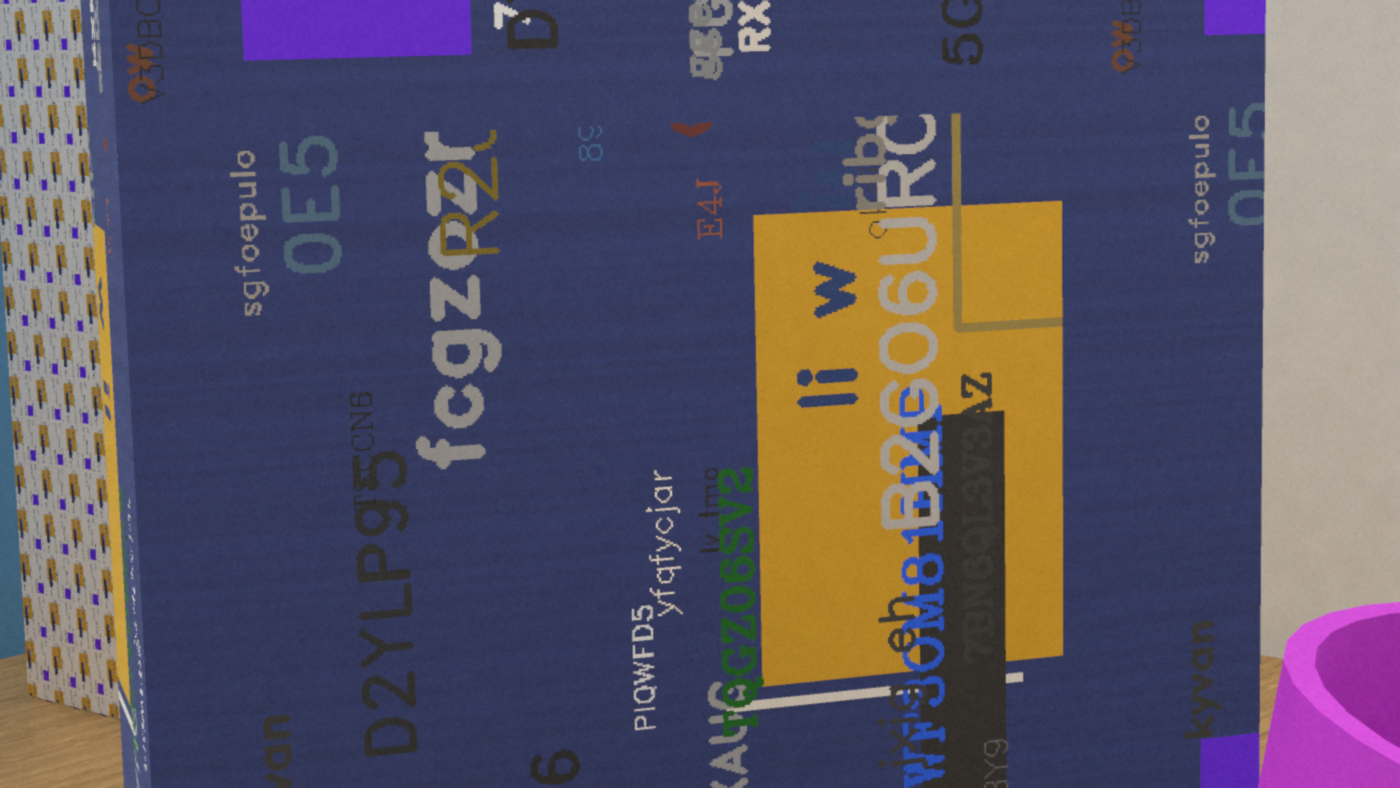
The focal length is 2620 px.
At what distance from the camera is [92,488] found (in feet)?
11.304

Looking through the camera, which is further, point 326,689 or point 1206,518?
point 1206,518

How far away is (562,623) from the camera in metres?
0.475

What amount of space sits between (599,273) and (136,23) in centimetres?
9.1

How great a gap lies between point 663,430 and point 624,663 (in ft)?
0.142

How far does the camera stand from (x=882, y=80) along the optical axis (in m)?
0.480

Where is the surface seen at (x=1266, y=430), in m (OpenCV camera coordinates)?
(0.785, 0.051, 3.637)

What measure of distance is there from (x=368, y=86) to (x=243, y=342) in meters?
0.049

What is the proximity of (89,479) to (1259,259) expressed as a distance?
3079 millimetres

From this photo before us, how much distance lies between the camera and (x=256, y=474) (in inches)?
17.88

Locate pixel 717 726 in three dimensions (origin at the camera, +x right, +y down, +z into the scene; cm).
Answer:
(0.3, 6.2, 48.7)

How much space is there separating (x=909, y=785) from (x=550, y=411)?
0.103 m

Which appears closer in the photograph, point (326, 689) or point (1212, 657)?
point (326, 689)

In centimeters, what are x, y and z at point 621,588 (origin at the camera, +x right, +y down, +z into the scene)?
(-1.4, 3.5, 47.7)

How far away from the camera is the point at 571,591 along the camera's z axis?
0.475 meters

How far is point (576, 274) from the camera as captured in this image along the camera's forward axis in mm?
467

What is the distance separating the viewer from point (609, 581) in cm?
47.7

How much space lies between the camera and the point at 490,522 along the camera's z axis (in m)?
0.468

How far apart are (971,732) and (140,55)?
7.88 inches

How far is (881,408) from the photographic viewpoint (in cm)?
48.9
